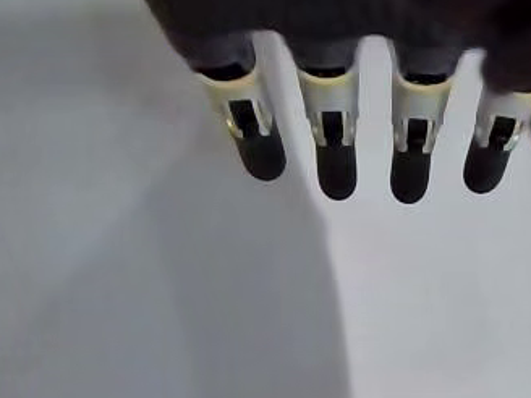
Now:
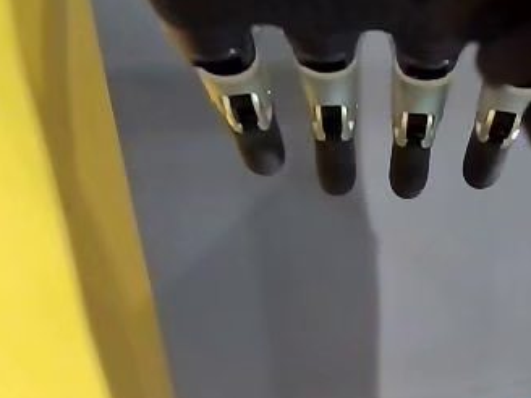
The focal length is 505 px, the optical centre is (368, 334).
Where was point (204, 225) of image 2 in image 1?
[91, 218]
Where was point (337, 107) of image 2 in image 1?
on the gripper
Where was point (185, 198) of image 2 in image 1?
[60, 183]
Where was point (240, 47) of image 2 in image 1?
on the gripper
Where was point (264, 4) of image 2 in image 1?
on the gripper
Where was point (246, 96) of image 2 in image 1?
on the gripper
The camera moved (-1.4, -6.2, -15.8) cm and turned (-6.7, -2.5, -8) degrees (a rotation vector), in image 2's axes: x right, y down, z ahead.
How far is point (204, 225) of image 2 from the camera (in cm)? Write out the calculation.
In image 1: (91, 218)
Lens distortion: small
With the camera's turn undone = (91, 218) rotated by (6.7, 2.5, 8) degrees = (132, 120)
Disparity in y = 120 − 225 = -105 px
Pixels from centre = 120 − 334 = -214 px
Depth = (focal length × move down − pixels from centre × move ahead) / disparity = (505 × (-6.2) − (-214) × (-15.8)) / (-105) = (-3131 − 3381.2) / (-105) = -6512.2 / (-105) = 62.0 cm
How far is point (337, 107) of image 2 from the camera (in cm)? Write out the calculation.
In image 1: it moves with the camera, so can't triangulate
Estimated depth ≈ 14.8 cm
